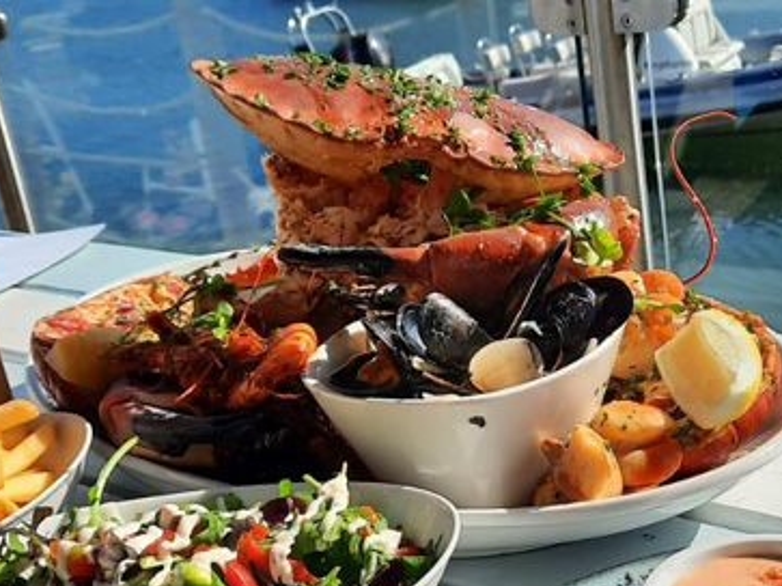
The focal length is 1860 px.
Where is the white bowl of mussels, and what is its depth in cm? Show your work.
Pixel: (468, 391)
Endpoints: (334, 421), (619, 347)
Size in the image = √((619 − 334)² + (421 − 347)²) = 294 px
Real size ≈ 12.4 cm
Depth = focal length × real size ÷ size in the image = 1860 × 12.4 ÷ 294 = 78.4 cm
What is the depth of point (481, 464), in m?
0.777
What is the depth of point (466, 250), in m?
0.842
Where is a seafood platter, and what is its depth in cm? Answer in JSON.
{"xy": [431, 326], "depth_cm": 79.0}
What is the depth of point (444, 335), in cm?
79.1
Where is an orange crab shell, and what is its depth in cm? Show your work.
Pixel: (401, 126)
Endpoints: (190, 65), (617, 164)
Size in the image = √((617 − 190)² + (164 − 65)²) = 438 px
Real size ≈ 21.5 cm
Depth = focal length × real size ÷ size in the image = 1860 × 21.5 ÷ 438 = 91.3 cm
